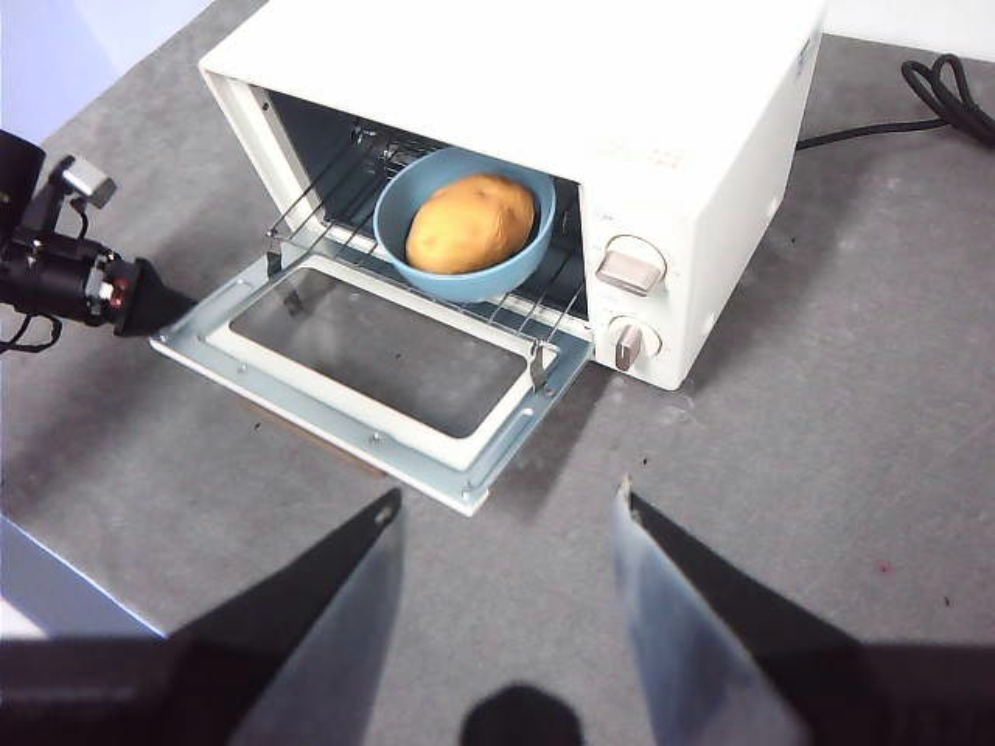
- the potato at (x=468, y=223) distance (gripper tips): 33.6 centimeters
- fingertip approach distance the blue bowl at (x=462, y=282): 30.1 centimeters
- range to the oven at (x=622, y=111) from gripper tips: 30.9 centimeters
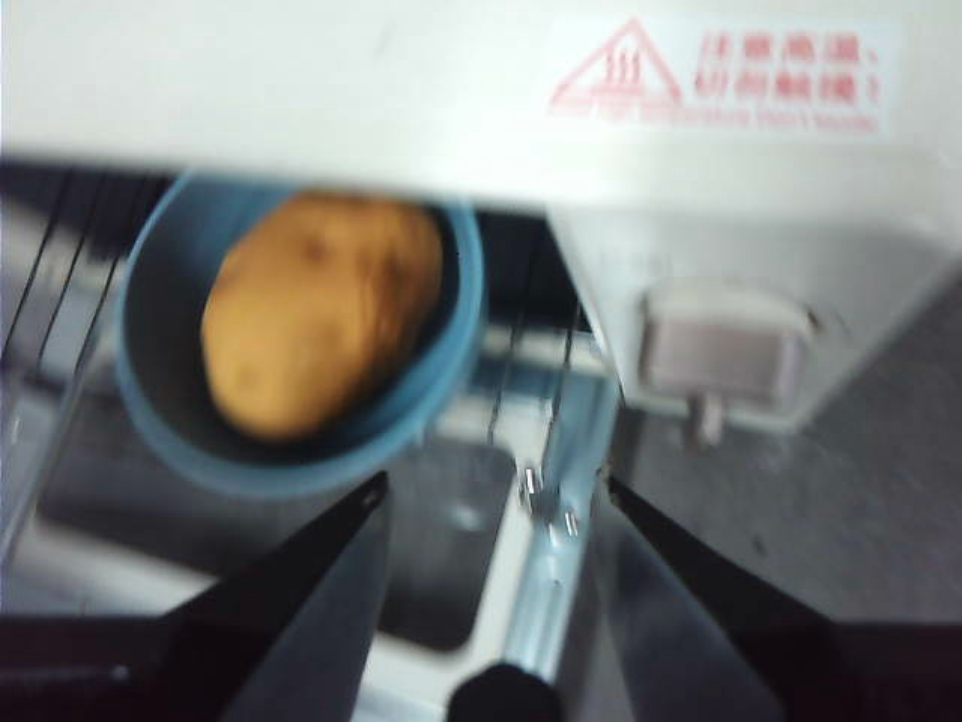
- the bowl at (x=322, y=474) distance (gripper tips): 7.8 centimeters
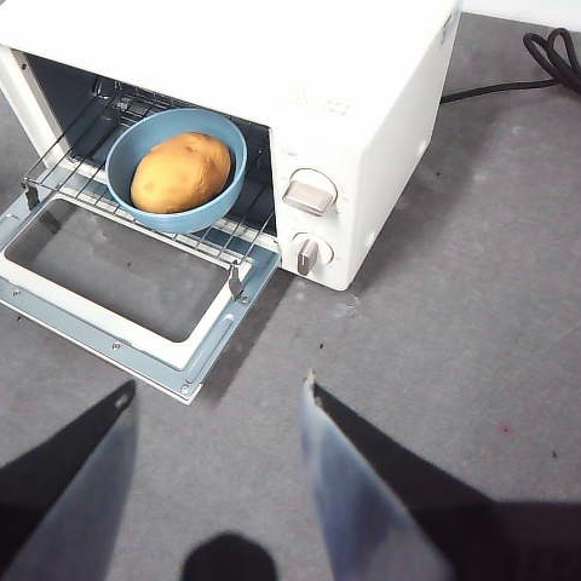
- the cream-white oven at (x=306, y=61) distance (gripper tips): 32.0 centimeters
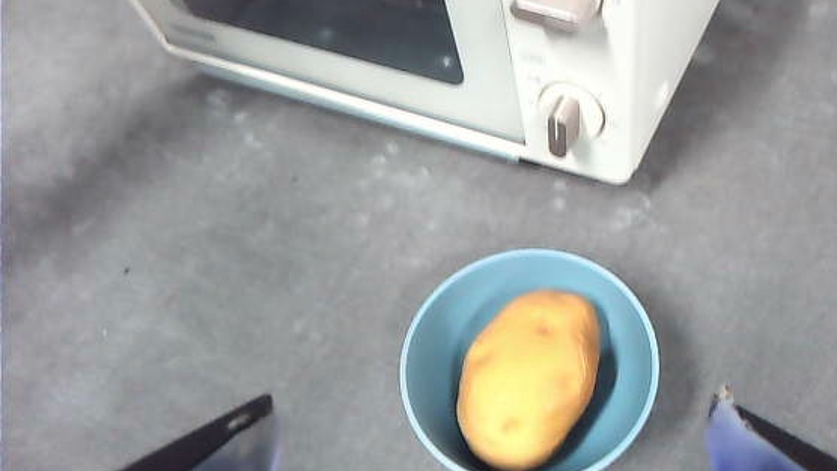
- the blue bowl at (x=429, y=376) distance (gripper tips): 21.1 centimeters
